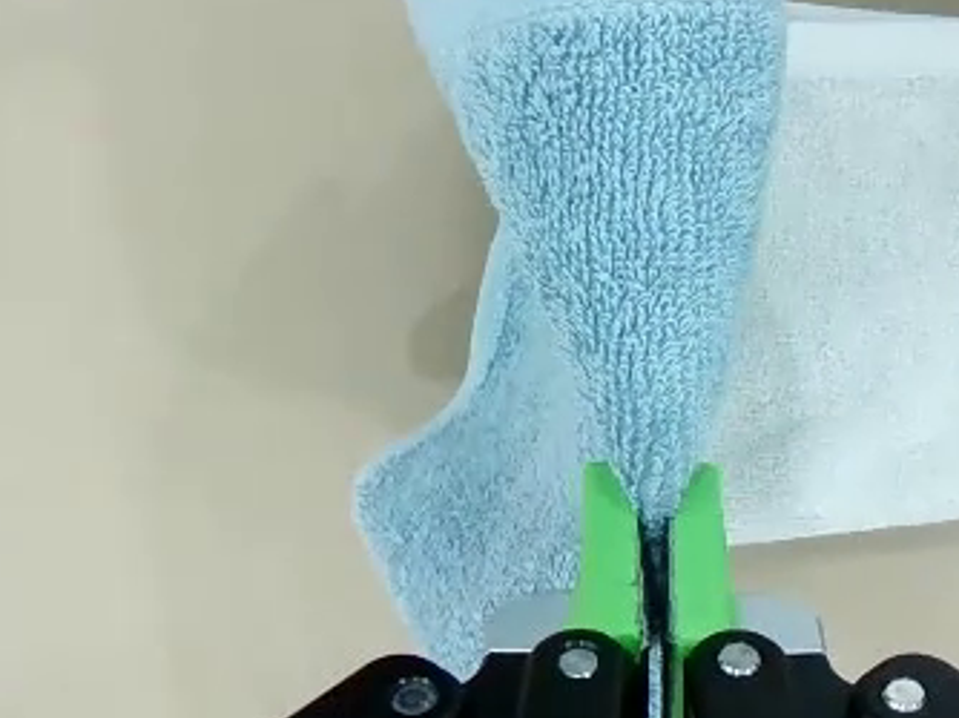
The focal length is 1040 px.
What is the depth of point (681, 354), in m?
0.135
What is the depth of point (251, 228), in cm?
33.3
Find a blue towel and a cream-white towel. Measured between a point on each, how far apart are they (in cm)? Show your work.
Blue towel: at (598, 30), depth ≈ 12.8 cm
Cream-white towel: at (911, 305), depth ≈ 34.4 cm
Difference in the image plane ≈ 11.1 cm
Depth difference = 34.4 − 12.8 = 21.6 cm
Straight-line distance = √(difference in the image plane² + depth difference²) = √(11.1² + 21.6²) = 24.3 cm
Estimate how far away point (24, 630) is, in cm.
33.2
